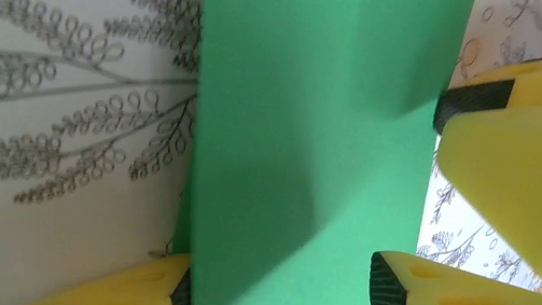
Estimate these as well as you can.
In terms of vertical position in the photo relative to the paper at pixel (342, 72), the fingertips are further down.
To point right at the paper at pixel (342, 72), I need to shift 1.3 cm to the right and 3.7 cm up.
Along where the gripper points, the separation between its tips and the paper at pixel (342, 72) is 2.7 cm.
